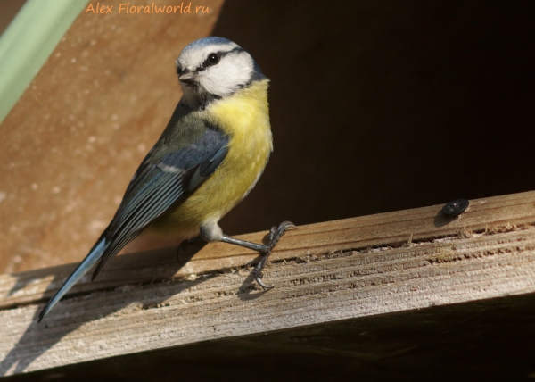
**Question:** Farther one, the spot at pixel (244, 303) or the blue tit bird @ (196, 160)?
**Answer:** blue tit bird @ (196, 160)

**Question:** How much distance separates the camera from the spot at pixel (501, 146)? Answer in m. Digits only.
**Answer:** 0.324

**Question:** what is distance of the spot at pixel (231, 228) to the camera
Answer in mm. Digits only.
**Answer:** 358

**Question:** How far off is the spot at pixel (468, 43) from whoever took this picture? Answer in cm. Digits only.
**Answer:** 31.7

